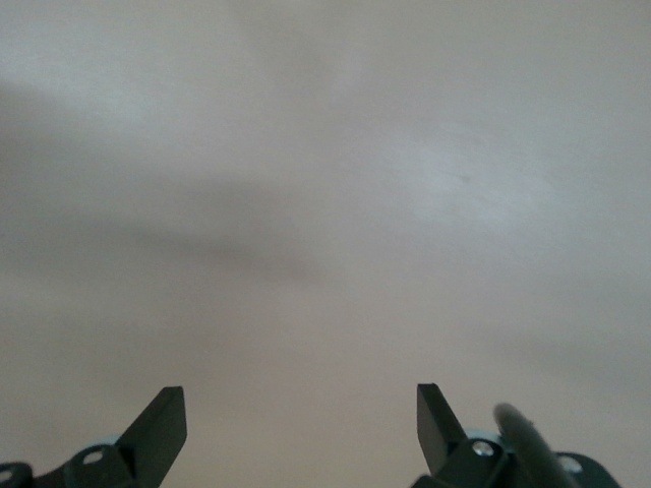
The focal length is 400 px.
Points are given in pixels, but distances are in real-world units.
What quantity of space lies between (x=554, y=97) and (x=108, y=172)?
576 mm

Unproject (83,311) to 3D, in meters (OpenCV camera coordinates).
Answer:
(-0.339, 0.092, 0.542)

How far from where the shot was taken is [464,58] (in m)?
0.480

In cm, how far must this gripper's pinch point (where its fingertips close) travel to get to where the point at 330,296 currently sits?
36.9

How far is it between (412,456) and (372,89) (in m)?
0.513

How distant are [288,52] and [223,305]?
0.338 meters

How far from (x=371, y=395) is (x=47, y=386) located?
46.6 centimetres

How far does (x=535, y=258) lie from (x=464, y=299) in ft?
0.352

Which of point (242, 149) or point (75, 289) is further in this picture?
point (75, 289)

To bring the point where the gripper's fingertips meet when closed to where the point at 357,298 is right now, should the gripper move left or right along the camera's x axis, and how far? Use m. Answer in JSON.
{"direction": "right", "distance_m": 0.051}

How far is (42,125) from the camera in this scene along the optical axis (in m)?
0.501

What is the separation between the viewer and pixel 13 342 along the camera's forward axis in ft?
1.804

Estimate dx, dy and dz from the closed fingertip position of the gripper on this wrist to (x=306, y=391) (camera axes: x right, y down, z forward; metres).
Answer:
(-0.019, 0.147, 0.392)

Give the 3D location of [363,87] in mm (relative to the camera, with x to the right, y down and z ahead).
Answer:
(44, -196, 488)

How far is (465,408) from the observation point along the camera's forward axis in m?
0.555

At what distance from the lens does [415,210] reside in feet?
1.679

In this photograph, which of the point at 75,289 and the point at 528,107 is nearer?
the point at 528,107

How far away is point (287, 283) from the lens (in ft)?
1.740

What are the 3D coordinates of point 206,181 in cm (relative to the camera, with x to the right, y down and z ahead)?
(-15.7, -8.3, 51.0)

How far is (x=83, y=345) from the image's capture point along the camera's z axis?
550 mm

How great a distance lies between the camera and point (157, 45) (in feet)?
1.583

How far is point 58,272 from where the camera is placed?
533 mm

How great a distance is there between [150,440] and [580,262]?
0.558 meters

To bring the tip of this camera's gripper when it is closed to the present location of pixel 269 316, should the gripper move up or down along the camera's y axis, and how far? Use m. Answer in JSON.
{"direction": "down", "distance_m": 0.037}

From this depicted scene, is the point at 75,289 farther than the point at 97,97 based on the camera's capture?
Yes
